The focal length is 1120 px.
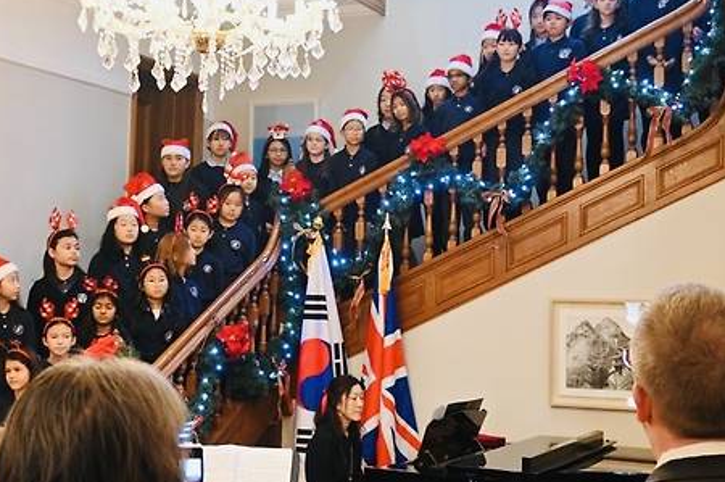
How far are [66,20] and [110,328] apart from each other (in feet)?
8.56

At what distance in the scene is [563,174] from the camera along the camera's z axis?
7117 mm

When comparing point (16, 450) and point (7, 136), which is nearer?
point (16, 450)

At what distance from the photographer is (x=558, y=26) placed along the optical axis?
7604 millimetres

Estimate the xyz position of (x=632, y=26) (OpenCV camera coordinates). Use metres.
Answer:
(1.77, -1.41, 7.42)

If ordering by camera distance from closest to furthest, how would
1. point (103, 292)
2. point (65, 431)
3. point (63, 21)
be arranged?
point (65, 431), point (103, 292), point (63, 21)

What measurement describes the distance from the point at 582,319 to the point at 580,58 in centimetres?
179

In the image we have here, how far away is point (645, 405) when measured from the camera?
1685 mm

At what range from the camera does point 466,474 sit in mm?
4573

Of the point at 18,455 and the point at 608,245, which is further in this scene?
the point at 608,245

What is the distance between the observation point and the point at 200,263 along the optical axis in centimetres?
701

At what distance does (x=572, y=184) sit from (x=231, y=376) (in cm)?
242

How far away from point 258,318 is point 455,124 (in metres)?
1.84

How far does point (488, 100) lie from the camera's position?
297 inches

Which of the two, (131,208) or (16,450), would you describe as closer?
(16,450)

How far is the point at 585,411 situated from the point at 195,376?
2.34 meters

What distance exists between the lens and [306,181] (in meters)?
7.33

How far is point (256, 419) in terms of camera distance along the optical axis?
6971 mm

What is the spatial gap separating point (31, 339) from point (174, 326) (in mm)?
839

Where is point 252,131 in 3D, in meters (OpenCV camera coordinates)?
(-0.97, -0.96, 9.73)

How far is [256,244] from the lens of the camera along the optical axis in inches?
291

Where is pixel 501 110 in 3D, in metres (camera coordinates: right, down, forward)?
(0.86, -0.81, 6.96)

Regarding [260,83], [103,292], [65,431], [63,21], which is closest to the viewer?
[65,431]
